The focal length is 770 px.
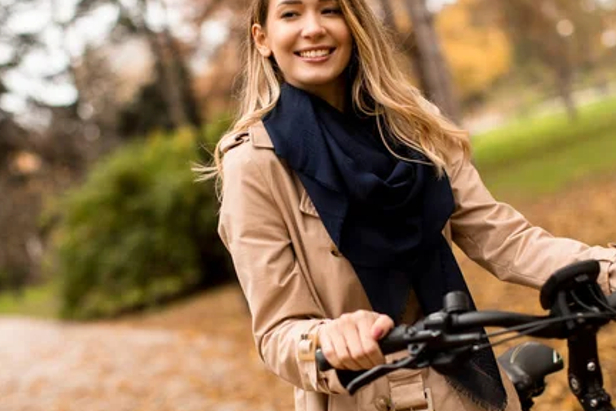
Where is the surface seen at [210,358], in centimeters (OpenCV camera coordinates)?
(-122, 191, 958)

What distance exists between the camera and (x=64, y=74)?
2295 cm

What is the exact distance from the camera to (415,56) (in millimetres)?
19162

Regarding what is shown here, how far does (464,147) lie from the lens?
232 cm

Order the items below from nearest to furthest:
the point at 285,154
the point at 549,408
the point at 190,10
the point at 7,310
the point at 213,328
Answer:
the point at 285,154, the point at 549,408, the point at 213,328, the point at 190,10, the point at 7,310

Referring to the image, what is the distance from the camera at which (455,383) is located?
6.41ft

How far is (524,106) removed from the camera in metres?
61.3

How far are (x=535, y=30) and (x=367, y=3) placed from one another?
23191 mm

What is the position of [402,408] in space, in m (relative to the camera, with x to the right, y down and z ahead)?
(0.24, 0.51, 1.93)

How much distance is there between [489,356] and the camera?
6.63 ft

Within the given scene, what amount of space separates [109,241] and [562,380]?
35.6ft

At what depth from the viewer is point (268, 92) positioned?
2.24 m

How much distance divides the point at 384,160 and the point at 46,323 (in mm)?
16777

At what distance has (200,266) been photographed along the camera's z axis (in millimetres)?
15264

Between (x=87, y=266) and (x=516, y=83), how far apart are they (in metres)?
52.4

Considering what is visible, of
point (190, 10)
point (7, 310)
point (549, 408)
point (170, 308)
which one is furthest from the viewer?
point (7, 310)

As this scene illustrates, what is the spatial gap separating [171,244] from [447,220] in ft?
43.4

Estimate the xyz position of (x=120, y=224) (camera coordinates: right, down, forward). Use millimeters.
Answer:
(-3681, 380, 15199)

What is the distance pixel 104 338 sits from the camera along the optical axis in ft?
41.3

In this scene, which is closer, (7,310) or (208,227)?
(208,227)

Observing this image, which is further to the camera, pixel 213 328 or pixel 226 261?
pixel 226 261

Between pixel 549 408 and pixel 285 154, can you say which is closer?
pixel 285 154

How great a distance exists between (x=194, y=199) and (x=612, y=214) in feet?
24.6
